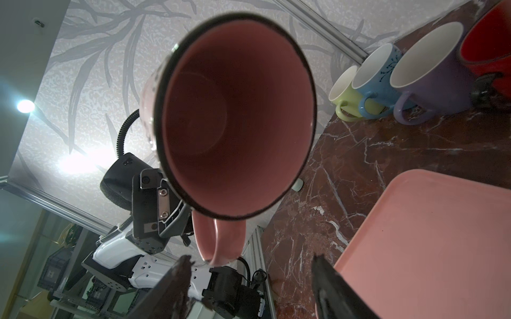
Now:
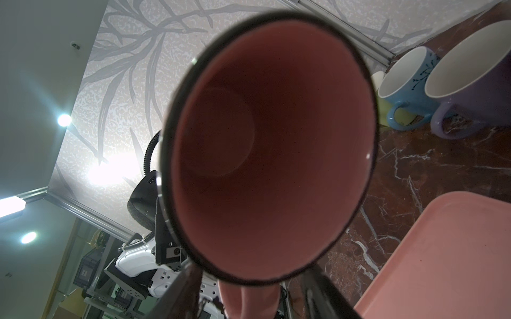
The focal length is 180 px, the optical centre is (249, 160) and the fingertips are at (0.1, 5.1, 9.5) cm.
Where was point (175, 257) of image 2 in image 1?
[152, 232]
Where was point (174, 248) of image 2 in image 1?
[151, 223]
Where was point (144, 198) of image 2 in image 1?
[119, 180]
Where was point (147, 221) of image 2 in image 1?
[122, 200]
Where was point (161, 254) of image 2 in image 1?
[139, 229]
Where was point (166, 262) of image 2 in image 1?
[144, 237]
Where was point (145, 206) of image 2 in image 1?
[119, 187]
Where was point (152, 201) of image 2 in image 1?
[127, 182]
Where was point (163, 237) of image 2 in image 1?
[141, 213]
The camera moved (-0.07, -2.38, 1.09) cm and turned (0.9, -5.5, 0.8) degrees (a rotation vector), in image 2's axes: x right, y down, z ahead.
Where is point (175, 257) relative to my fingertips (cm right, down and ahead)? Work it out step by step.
Match in image 1: (152, 232)
Lens distortion: small, but non-square pixels can throw off triangulation
Estimated depth ≈ 17.8 cm
Right of the camera ≈ -7.4 cm
Down from the camera ≈ 8.9 cm
Offset = (right, down, depth) - fingertips = (-7.4, 8.9, 17.8) - (0.1, 5.1, 9.5) = (-7.5, 3.8, 8.3) cm
Is that point where the fingertips would close? no
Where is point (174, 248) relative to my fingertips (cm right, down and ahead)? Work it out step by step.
Match in image 1: (151, 223)
Lens distortion: small, but non-square pixels can throw off triangulation
Estimated depth ≈ 17.8 cm
Right of the camera ≈ -7.4 cm
Down from the camera ≈ 8.1 cm
Offset = (right, down, depth) - fingertips = (-7.4, 8.1, 17.8) - (0.1, 5.1, 9.5) = (-7.5, 3.0, 8.3) cm
Is that point where the fingertips would close? no
